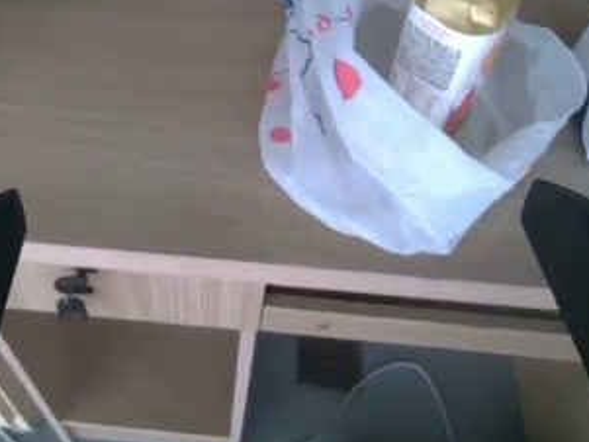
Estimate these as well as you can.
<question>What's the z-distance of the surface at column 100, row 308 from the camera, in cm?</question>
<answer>The camera is separated from the surface at column 100, row 308 by 52.7 centimeters.</answer>
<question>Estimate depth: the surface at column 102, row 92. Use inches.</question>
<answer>Relative to the camera, the surface at column 102, row 92 sits at a depth of 20.3 inches.</answer>
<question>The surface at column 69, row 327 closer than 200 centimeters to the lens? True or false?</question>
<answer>true</answer>
